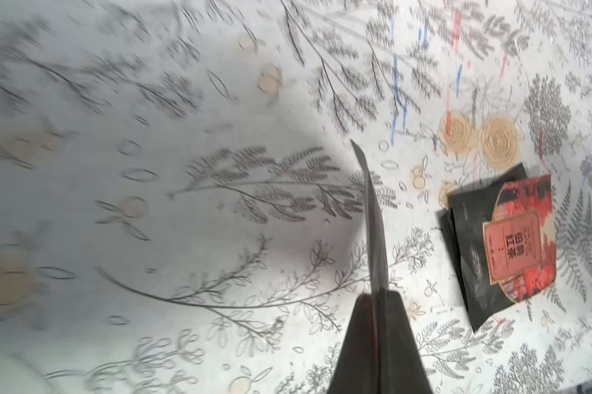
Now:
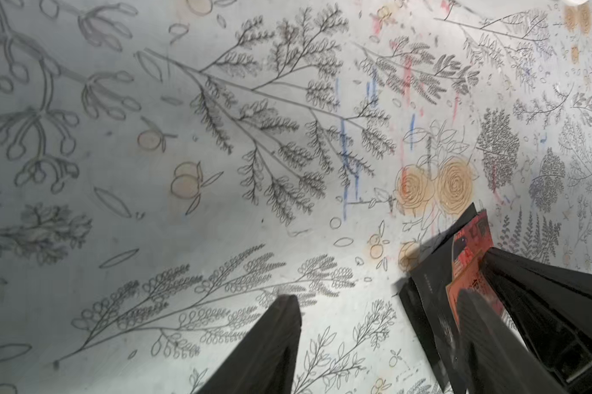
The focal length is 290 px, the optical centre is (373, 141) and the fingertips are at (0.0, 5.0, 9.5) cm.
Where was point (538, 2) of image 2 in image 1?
out of view
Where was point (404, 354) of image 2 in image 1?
[440, 288]
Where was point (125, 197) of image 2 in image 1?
[227, 83]
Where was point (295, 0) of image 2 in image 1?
out of view
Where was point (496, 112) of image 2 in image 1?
[545, 79]
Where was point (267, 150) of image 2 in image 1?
[332, 69]
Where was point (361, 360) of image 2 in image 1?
[399, 278]
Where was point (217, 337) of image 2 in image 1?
[281, 213]
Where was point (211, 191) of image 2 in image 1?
[287, 93]
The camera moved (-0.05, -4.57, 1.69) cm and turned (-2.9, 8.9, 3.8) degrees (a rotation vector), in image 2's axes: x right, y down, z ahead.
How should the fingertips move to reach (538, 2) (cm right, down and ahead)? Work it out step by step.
In image 1: out of view, so can't triangulate
Depth ≈ 18.1 cm
Right of the camera ≈ 10.3 cm
Down from the camera ≈ -8.1 cm
From the fingertips = (right, down, depth) − fingertips = (10.3, -8.1, 18.1) − (0.0, 5.0, 9.5) = (10.3, -13.1, 8.6) cm
Between the fingers? no
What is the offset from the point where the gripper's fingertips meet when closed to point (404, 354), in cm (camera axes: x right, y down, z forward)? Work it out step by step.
In image 1: (440, 288)
Lens distortion: small
Corrected for the turn = (440, 288) rotated by (2.9, -8.9, -3.8) degrees = (401, 264)
Disparity in y = 264 − 354 = -90 px
Pixels from centre = 264 − 141 = 123 px
Depth = (focal length × move down − pixels from centre × move ahead) / disparity = (290 × (-4.57) − 123 × 1.69) / (-90) = (-1325.3 − 207.87) / (-90) = -1533.17 / (-90) = 17.0 cm
Right of the camera ≈ 1.8 cm
Down from the camera ≈ 11.7 cm
From the fingertips = (right, down, depth) − fingertips = (1.8, 11.7, 17.0) − (0.0, 5.0, 9.5) = (1.8, 6.7, 7.5) cm
Between the fingers? no
